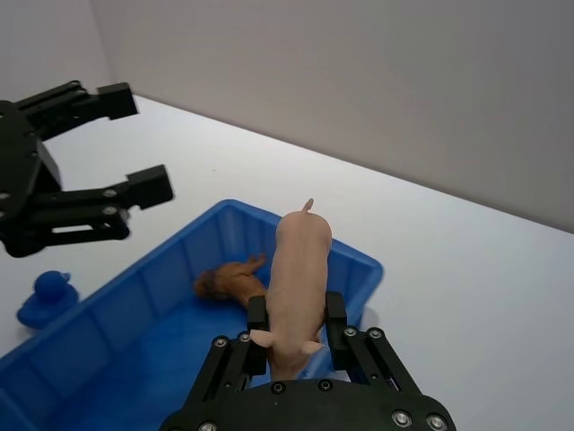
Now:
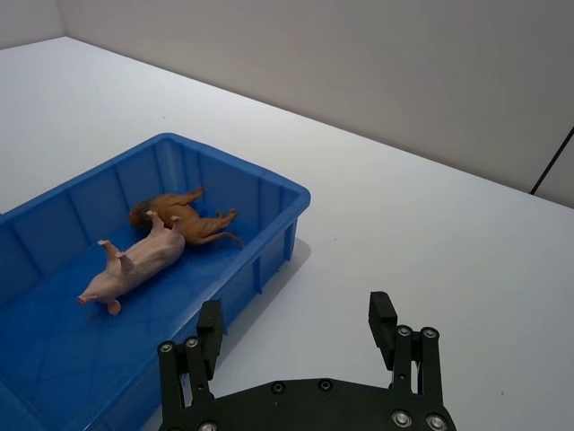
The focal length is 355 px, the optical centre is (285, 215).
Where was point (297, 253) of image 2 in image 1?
[365, 320]
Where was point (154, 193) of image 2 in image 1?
[216, 261]
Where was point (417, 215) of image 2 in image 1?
[485, 274]
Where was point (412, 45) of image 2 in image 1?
[469, 96]
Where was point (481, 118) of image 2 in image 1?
[547, 168]
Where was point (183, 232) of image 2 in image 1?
hidden
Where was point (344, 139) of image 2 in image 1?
[397, 188]
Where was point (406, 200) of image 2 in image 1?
[471, 257]
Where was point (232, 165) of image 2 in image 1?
hidden
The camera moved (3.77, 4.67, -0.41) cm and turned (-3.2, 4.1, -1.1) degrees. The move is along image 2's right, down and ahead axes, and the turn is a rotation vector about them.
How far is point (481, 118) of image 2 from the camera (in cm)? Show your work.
In image 1: (547, 168)
Lens distortion: small
With the camera's turn undone = (547, 168) rotated by (3.2, -4.1, 1.1) degrees = (513, 155)
Disparity in y = 155 - 118 = 37 px
Pixels from centre = 155 - 215 = -60 px
Depth = (focal length * move down - pixels from centre * move ahead) / disparity = (355 * 4.67 - (-60) * (-0.41)) / 37 = (1657.85 - 24.6) / 37 = 1633.25 / 37 = 44.1 cm
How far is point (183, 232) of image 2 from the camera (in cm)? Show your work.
In image 1: hidden, so can't triangulate
Estimated depth ~ 32.4 cm
